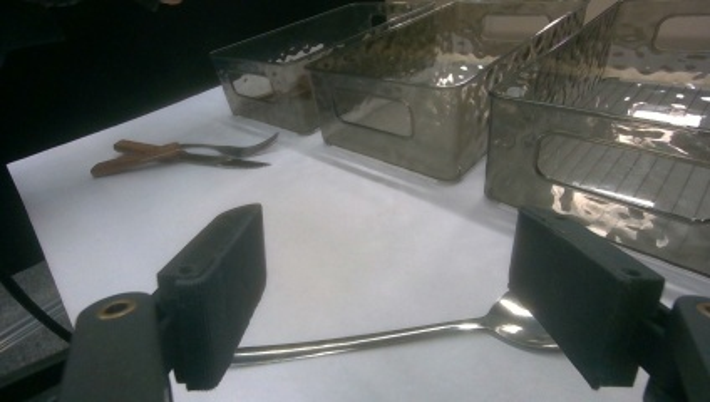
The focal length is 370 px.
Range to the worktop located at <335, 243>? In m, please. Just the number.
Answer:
0.245
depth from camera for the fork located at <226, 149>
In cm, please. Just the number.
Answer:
37.6
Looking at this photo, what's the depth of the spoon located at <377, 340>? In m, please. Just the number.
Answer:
0.183
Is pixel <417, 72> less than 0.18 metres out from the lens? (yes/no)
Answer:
No.
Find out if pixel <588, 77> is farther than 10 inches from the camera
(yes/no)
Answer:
Yes.
